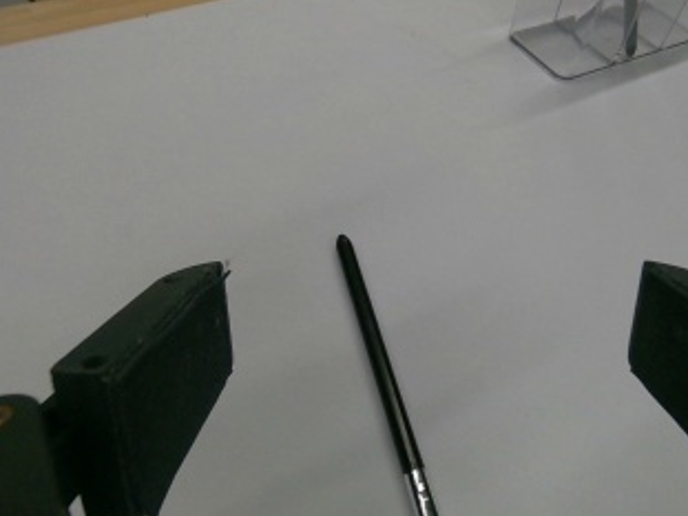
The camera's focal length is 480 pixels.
> Give the 3D distance separating the pen at (381, 366) and pixel (310, 47).
22 cm
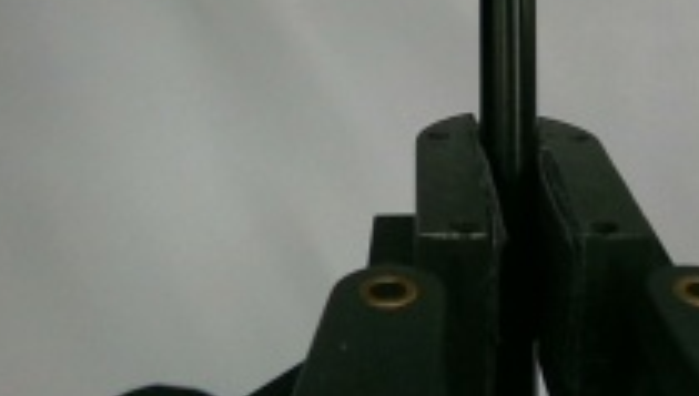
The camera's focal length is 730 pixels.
> Give the 3D distance separating pixel (667, 217) and pixel (630, 151).
2 cm
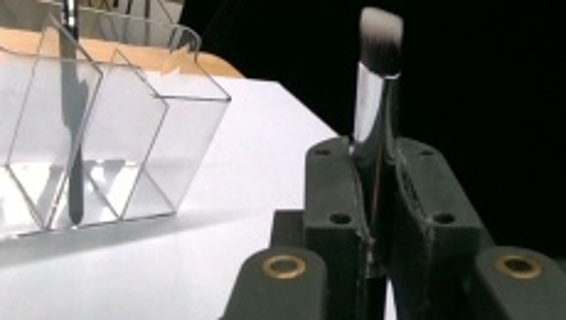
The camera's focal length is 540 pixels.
> Give the 3D distance separating pixel (203, 311) and pixel (52, 30).
16 cm
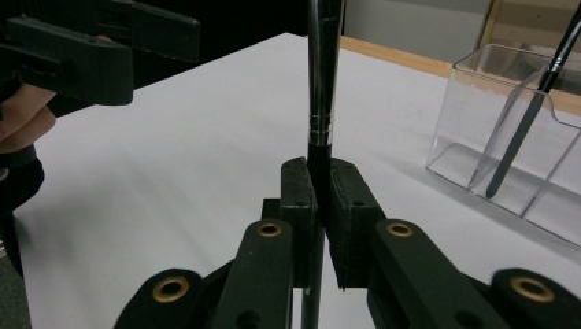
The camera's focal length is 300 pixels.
> Give the 3D distance separating the brush handle at (322, 82) and pixel (240, 150).
26 cm
